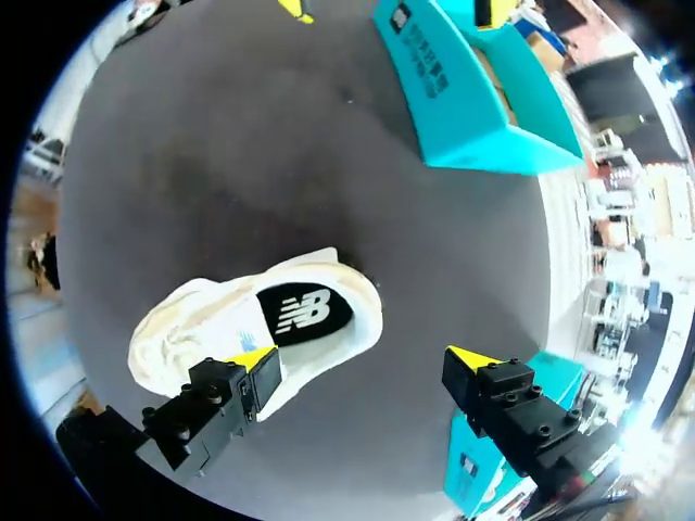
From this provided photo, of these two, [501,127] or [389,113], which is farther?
[389,113]

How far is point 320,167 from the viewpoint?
0.239 meters

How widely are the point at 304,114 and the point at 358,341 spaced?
10.15 inches

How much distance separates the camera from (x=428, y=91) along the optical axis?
0.720ft

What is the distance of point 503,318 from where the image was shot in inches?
13.60

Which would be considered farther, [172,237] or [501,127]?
[172,237]

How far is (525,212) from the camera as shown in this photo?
1.163ft

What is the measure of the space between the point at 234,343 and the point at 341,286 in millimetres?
86

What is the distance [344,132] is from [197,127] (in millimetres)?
191

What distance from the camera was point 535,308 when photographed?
0.383 meters

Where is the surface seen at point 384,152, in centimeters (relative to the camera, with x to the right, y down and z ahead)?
(2.8, -14.4, 26.1)

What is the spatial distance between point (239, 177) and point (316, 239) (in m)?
0.114

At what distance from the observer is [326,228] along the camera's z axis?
0.805 feet

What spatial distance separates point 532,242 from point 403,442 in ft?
1.459

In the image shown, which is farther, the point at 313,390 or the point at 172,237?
the point at 313,390

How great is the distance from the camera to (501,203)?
0.329 metres

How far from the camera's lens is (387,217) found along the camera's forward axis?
267 mm

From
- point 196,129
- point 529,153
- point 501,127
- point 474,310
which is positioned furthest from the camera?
point 474,310

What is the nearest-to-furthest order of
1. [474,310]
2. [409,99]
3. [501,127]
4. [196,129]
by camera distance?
1. [501,127]
2. [196,129]
3. [409,99]
4. [474,310]

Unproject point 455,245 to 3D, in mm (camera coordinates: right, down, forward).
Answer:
(129, -30, 300)

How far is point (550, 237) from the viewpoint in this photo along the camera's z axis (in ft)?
1.323

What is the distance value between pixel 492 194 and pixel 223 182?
38.7 cm

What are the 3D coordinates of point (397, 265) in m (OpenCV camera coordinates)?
(0.042, -0.002, 0.274)
